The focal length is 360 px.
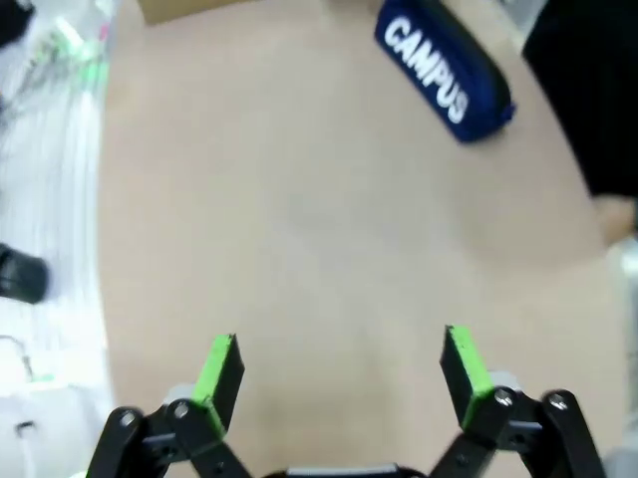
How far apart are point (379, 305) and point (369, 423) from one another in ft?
0.373

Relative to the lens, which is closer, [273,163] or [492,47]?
[273,163]

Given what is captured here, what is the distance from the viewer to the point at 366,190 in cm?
36.7

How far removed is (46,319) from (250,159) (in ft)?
1.338

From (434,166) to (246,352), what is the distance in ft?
0.893

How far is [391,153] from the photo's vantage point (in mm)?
379

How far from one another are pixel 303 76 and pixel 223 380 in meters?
0.384

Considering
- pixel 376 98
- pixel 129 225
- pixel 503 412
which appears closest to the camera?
pixel 503 412

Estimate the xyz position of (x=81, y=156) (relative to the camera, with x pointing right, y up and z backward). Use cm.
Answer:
(-40.8, 15.2, -51.8)

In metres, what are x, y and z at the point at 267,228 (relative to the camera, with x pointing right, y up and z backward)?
(-0.050, 0.017, -0.353)

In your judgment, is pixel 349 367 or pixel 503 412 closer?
pixel 503 412

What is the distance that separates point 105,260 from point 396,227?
1.001ft

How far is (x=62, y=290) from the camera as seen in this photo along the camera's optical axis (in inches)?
17.94

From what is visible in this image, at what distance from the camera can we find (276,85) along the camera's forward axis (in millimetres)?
400

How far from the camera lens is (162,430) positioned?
0.292 ft

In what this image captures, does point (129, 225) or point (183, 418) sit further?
point (129, 225)

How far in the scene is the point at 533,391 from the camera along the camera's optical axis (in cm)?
31.9

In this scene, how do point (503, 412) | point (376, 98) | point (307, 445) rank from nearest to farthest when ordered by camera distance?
1. point (503, 412)
2. point (307, 445)
3. point (376, 98)

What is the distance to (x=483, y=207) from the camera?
0.368 meters

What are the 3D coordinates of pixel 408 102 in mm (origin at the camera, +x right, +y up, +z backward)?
(105, 170, -399)

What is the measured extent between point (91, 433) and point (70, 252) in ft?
0.898

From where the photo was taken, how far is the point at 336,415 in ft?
1.018

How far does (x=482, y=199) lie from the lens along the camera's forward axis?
1.215 ft
